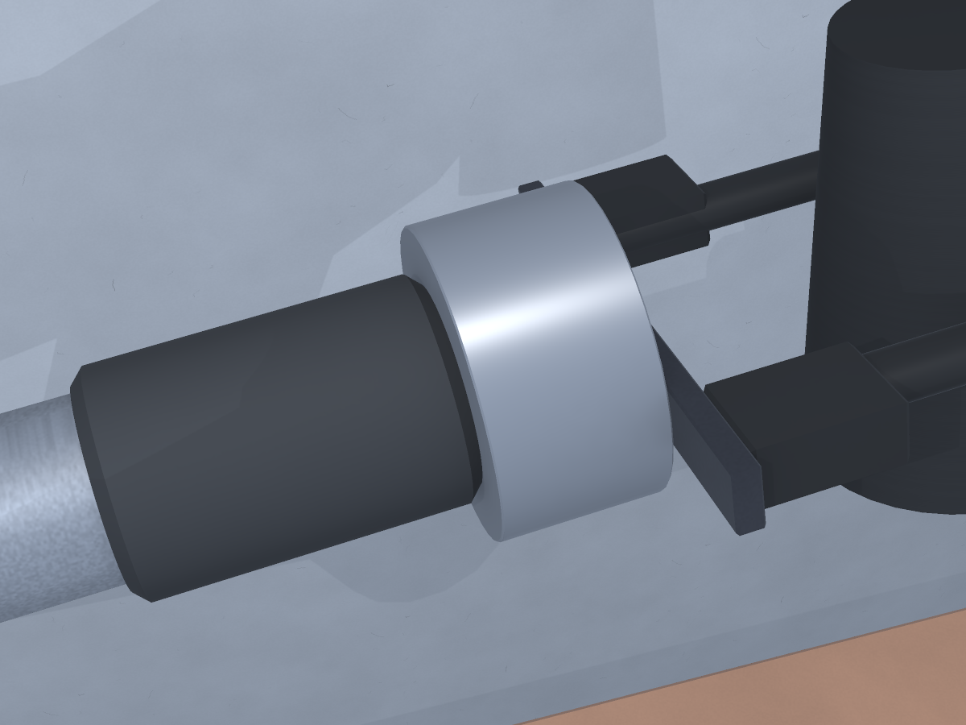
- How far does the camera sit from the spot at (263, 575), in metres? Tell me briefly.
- Seen from the camera, the spot at (263, 575) lies at a depth of 0.71 m.
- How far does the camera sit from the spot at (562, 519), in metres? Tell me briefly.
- Seen from the camera, the spot at (562, 519) lies at a depth of 0.33 m.
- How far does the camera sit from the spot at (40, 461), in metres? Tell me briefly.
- Seen from the camera, the spot at (40, 461) lies at a depth of 0.31 m.
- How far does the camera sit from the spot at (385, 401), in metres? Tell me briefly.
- Seen from the camera, the spot at (385, 401) lies at a depth of 0.31 m.
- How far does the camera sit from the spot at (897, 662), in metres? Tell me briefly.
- Seen from the camera, the spot at (897, 662) lies at a depth of 0.53 m.
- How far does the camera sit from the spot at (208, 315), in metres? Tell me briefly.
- Seen from the camera, the spot at (208, 315) lies at a depth of 0.59 m.
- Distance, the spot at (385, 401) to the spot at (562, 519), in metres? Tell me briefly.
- The Euclidean distance from the spot at (385, 401) to the spot at (562, 519) measures 0.05 m.
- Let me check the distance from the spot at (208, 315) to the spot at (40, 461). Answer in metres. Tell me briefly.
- The real-world distance between the spot at (208, 315) and the spot at (40, 461) is approximately 0.29 m.
